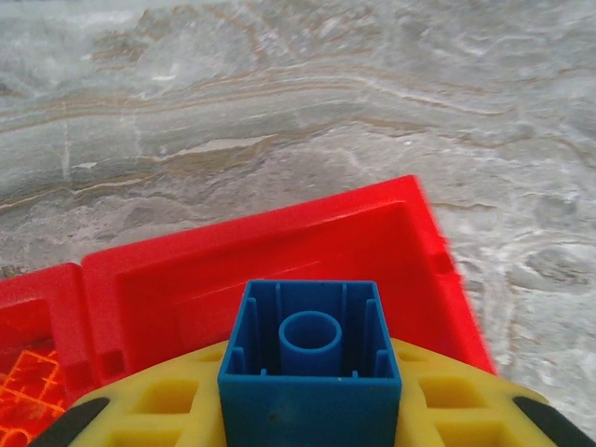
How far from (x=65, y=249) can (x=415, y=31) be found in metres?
0.27

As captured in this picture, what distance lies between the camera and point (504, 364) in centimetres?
19.8

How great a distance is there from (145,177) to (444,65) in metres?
0.21

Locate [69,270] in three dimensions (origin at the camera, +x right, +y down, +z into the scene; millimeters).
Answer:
(-73, 14, 113)

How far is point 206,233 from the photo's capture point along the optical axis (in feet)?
0.40

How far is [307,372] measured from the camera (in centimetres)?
7.9

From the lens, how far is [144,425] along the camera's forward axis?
5.8cm

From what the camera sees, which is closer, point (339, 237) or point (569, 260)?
point (339, 237)

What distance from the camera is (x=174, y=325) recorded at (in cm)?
16.2

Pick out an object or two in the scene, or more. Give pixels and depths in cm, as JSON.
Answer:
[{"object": "blue brick", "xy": [310, 391], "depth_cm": 6.5}, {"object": "red tray", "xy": [279, 251], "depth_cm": 14.1}]

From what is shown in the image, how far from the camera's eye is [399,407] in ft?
0.22

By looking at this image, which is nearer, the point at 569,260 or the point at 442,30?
the point at 569,260

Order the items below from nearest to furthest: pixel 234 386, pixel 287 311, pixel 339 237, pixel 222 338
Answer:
pixel 234 386 < pixel 287 311 < pixel 339 237 < pixel 222 338

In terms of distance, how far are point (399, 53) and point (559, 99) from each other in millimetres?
120

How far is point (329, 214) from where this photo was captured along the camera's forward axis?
0.421 feet

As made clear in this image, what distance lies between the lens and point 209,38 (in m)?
0.24

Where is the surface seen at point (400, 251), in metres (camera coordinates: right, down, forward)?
(0.038, 0.011, 0.142)

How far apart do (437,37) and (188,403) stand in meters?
0.28
